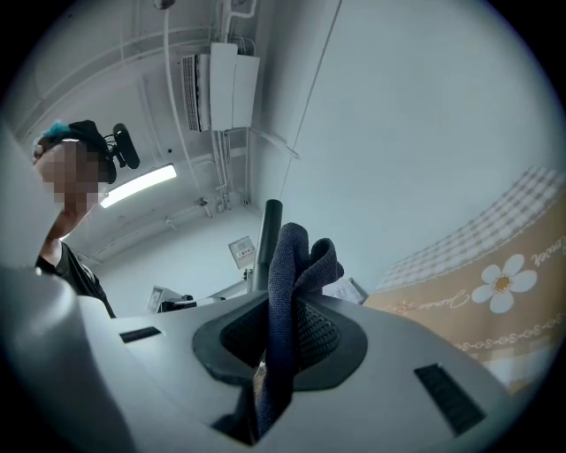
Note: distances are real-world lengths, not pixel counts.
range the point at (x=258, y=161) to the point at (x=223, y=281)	220.8 cm
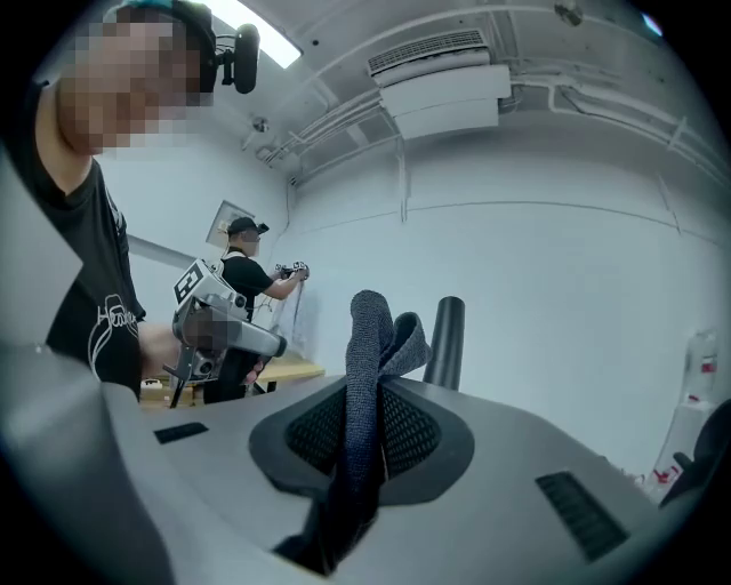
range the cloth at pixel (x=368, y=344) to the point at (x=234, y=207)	253.5 cm
